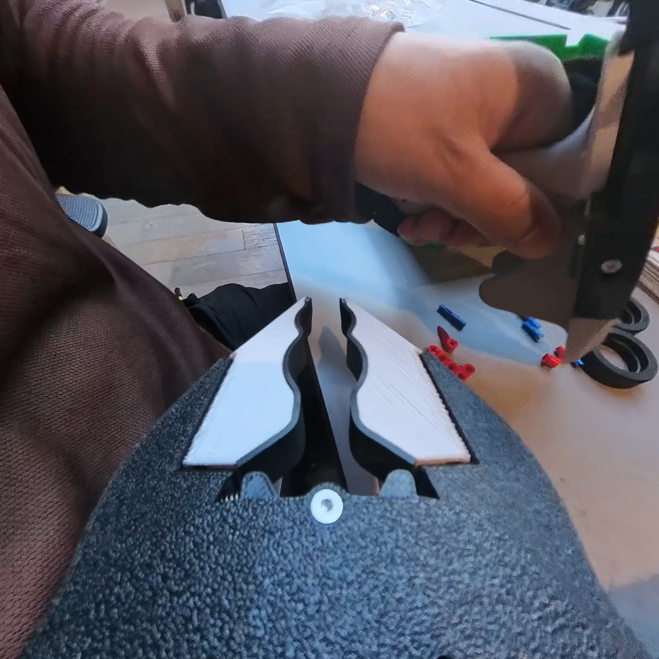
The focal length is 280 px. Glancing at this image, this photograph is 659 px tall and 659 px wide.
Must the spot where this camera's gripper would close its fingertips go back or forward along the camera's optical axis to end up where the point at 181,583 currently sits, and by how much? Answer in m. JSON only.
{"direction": "back", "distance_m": 0.110}

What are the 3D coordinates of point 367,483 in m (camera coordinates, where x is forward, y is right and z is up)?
(0.151, 0.021, -0.084)

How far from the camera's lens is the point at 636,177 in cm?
8.2

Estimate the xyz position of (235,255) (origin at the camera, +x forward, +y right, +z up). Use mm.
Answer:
(1223, -417, 326)

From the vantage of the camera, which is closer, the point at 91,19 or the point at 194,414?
the point at 194,414

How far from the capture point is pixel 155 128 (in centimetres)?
14.0

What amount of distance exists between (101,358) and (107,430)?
0.033m

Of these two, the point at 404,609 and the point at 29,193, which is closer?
the point at 404,609

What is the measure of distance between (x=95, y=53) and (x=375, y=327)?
193 millimetres

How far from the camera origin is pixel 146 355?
15.7 cm

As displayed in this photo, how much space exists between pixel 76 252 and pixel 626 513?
12.20 inches

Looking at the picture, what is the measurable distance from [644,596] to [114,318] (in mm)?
292

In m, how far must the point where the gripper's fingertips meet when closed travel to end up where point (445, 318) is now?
0.110

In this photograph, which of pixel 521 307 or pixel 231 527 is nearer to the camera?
pixel 231 527

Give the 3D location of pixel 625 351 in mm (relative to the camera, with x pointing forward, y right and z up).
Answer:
(197, 211, -16)

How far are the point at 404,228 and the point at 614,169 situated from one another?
0.295ft

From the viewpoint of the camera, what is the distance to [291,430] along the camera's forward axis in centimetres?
7.0

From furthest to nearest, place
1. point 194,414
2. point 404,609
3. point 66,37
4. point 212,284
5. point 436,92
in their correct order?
point 212,284, point 66,37, point 436,92, point 194,414, point 404,609

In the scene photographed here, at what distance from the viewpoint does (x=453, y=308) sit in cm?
22.1

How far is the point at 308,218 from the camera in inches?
6.69

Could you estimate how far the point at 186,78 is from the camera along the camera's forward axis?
125mm

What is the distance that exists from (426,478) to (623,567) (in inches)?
6.46

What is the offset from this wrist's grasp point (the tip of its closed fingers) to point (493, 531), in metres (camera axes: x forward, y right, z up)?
(-0.104, 0.029, -0.050)

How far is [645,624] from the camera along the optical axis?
12.3cm

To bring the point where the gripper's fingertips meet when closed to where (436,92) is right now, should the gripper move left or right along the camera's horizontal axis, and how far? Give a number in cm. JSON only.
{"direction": "right", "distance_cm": 4.1}

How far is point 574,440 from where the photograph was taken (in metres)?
0.167

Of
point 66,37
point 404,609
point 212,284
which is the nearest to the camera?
point 404,609
